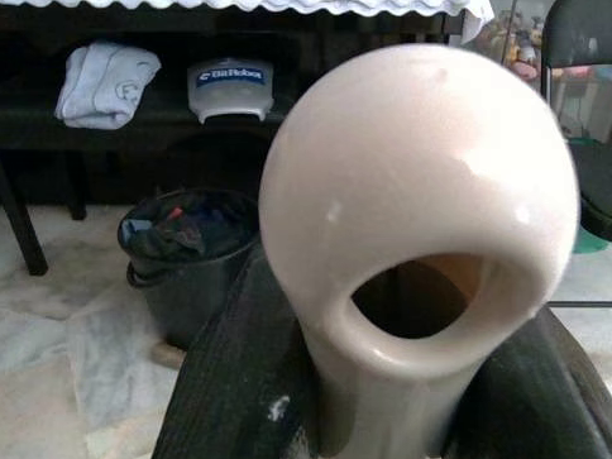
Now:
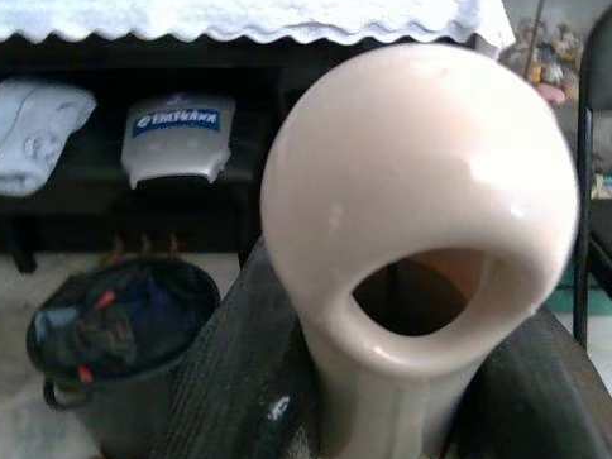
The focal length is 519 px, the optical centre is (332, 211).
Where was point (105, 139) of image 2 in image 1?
[169, 91]
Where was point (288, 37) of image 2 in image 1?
[324, 9]
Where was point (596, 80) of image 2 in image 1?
[554, 45]
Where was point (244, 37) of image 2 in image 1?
[290, 8]
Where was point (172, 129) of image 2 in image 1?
[229, 82]
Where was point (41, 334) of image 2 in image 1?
[127, 235]
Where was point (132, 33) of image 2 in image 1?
[205, 3]
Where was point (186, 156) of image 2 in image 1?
[243, 100]
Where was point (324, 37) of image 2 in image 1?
[351, 10]
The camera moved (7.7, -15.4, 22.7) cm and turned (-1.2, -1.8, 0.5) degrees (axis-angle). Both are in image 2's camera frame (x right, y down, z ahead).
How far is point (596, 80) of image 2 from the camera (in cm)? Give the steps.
Match in image 1: (554, 45)
Lens distortion: small
Corrected for the turn = (554, 45) rotated by (1.2, 1.8, -0.5) degrees = (574, 28)
Parallax in y = 28 − 80 = -52 px
Pixels from centre = 28 − 211 = -183 px
Depth = (focal length × move down − pixels from centre × move ahead) / parallax = (519 × (-15.4) − (-183) × 22.7) / (-52) = (-7992.6 − (-4154.1)) / (-52) = -3838.5 / (-52) = 73.8 cm
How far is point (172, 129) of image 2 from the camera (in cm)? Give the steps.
Match in image 1: (229, 82)
Lens distortion: small
Corrected for the turn = (229, 82) rotated by (1.2, 1.8, -0.5) degrees = (244, 72)
Parallax in x = 244 − 172 = 72 px
Pixels from centre = 244 − 332 = -88 px
Depth = (focal length × move right − pixels from centre × move ahead) / parallax = (519 × 7.7 − (-88) × 22.7) / 72 = (3996.3 − (-1997.6)) / 72 = 5993.9 / 72 = 83.2 cm
